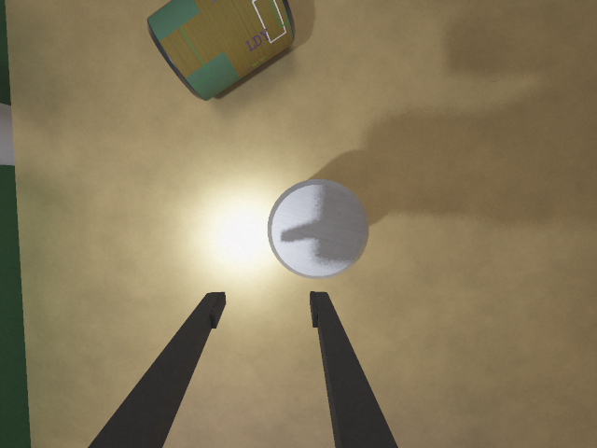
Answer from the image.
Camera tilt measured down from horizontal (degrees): 82
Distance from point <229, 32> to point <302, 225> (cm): 17
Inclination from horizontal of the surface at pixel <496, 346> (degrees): 0
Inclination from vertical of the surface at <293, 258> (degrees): 90
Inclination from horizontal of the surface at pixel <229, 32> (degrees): 36
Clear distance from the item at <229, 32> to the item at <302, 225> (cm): 12
